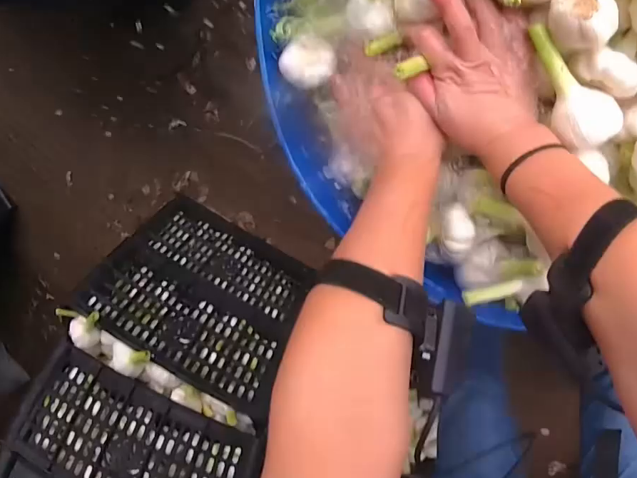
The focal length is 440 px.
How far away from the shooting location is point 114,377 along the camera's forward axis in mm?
689

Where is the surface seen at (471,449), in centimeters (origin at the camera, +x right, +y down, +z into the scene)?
(19.8, 28.8, 52.1)

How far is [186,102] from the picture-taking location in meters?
0.970

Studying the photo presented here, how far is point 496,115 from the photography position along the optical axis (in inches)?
12.04

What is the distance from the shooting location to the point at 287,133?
377mm

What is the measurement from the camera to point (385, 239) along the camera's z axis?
0.290 meters

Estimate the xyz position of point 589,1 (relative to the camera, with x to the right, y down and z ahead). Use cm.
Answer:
(16.4, -17.0, 22.2)

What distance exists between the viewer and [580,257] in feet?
0.693

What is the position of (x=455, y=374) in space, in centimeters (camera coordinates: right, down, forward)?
(9.2, 9.3, 27.8)

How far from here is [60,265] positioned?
1.486 metres

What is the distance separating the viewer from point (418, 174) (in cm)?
33.0

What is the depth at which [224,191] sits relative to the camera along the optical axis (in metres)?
1.081
